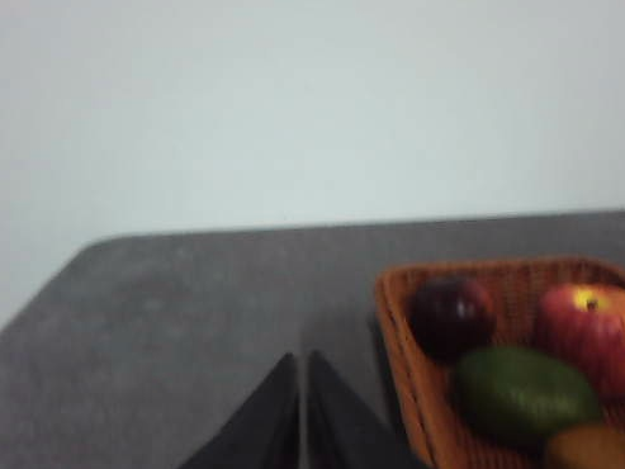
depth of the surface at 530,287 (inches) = 18.4
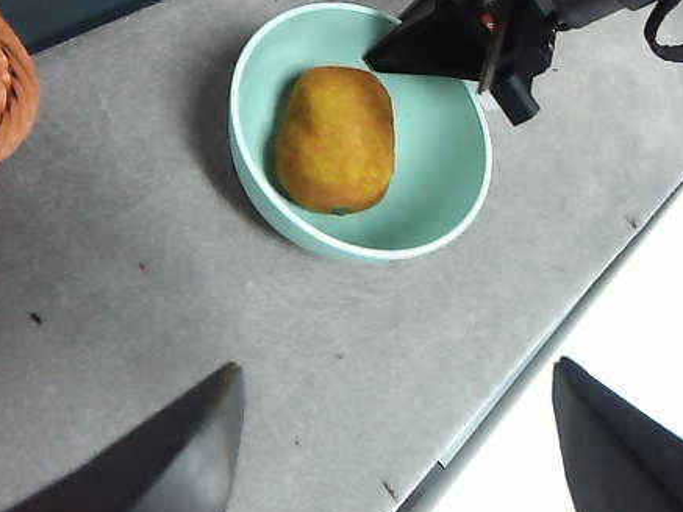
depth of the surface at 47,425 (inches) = 10.8
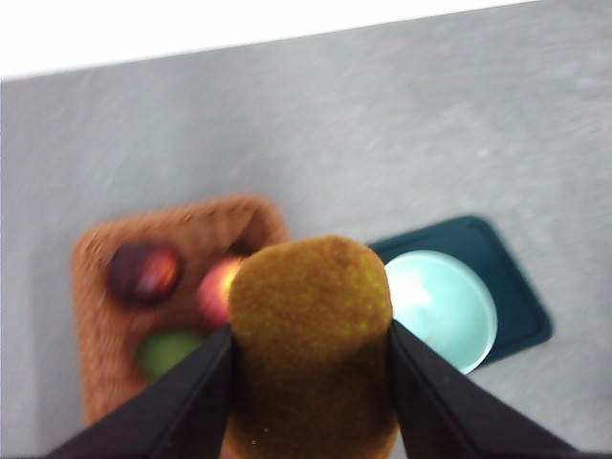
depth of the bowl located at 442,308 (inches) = 18.2
